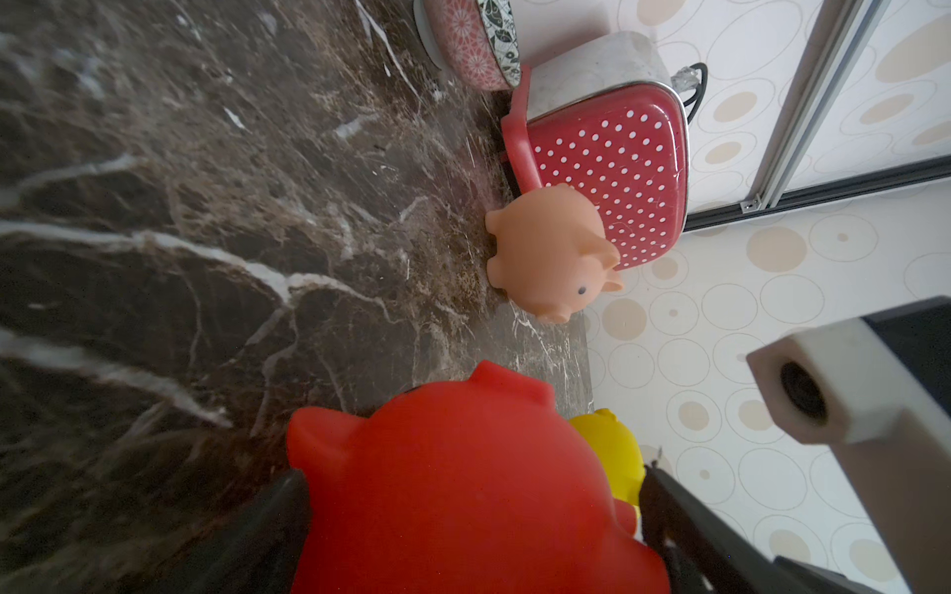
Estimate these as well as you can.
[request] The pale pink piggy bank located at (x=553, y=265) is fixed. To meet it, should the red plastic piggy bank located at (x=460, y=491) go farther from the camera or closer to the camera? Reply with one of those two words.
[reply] Farther.
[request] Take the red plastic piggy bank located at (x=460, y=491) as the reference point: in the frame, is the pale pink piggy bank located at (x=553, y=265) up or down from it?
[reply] Up.
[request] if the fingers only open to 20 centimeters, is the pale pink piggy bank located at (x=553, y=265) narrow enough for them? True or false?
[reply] True.
